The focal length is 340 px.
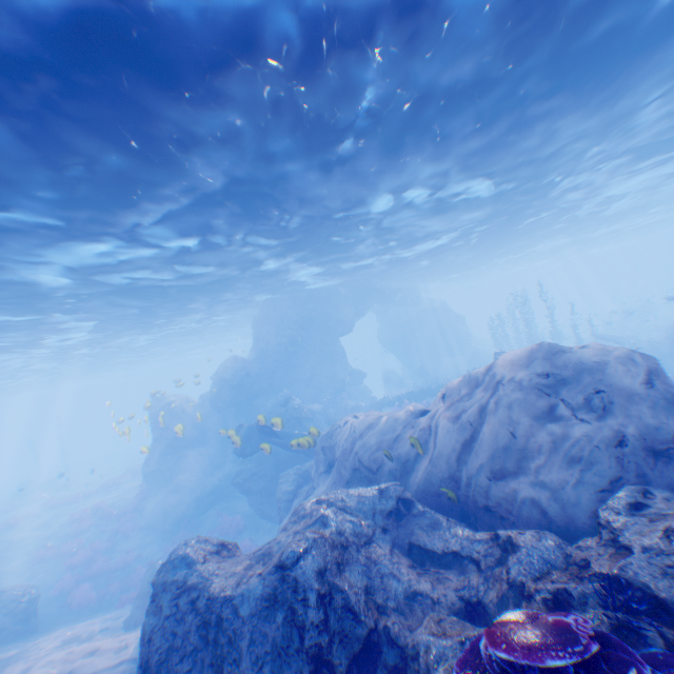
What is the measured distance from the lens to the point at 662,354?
24.6 meters

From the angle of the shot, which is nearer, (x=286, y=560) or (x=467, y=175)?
(x=286, y=560)

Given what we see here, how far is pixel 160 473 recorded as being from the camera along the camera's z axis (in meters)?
24.6

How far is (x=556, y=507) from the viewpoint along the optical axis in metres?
5.74

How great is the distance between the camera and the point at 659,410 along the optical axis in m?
5.73

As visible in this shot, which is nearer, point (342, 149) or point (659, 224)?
point (342, 149)

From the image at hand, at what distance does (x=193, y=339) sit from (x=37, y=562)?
25.1 metres

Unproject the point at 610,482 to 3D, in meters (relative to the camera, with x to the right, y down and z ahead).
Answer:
(4.49, 2.40, 5.54)

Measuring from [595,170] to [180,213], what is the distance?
2090cm

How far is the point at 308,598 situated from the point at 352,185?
12489 millimetres

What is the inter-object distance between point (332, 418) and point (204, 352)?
42.3 meters

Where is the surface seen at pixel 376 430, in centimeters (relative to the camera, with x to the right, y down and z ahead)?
(127, 299, 1083)

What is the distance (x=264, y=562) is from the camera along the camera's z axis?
20.2 feet

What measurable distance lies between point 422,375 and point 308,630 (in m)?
38.5

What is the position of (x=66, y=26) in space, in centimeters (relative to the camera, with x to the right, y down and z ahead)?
(-424, -486, 529)

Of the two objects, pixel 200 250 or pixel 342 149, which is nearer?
pixel 342 149

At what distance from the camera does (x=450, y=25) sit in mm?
7035

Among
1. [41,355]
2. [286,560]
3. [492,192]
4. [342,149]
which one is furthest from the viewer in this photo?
[41,355]

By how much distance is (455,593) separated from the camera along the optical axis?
535 centimetres

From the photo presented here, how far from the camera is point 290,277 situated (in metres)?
24.0

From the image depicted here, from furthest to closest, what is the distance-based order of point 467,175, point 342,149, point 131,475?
point 131,475 → point 467,175 → point 342,149

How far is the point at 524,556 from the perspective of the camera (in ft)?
15.8

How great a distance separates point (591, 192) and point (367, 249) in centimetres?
1528
